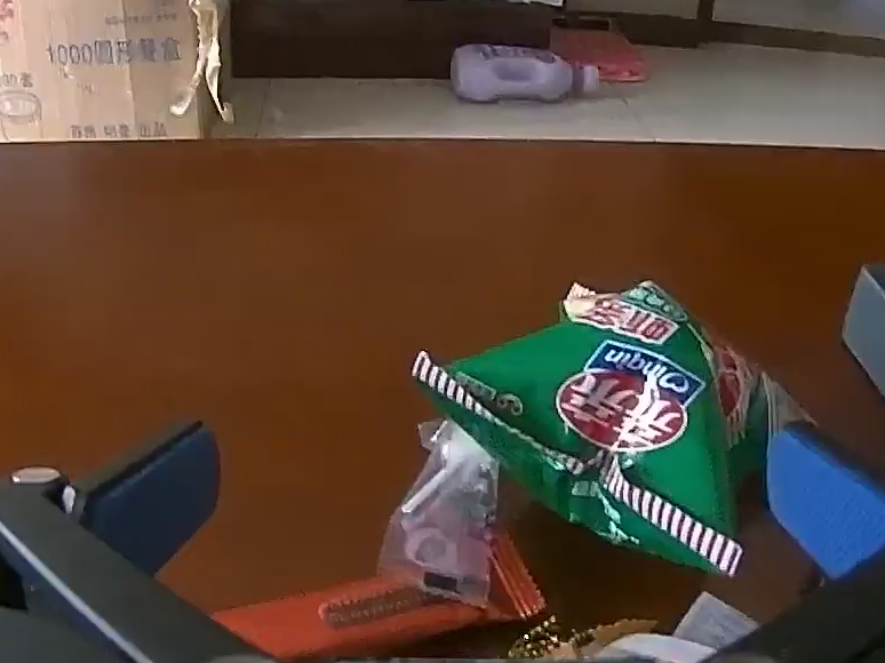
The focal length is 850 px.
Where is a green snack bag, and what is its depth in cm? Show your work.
Location: (619, 413)
Opposite edges: (544, 503), (692, 323)
Size in pixels = sqrt((692 - 544)^2 + (503 - 323)^2) = 233 px
Physical size: about 7.5 cm
Distance from the camera = focal length * physical size / size in pixels = 850 * 7.5 / 233 = 27.4 cm
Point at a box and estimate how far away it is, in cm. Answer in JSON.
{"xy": [85, 47], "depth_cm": 142.5}
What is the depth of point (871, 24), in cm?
300.1
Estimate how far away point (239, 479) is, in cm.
28.9
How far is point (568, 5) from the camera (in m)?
2.331
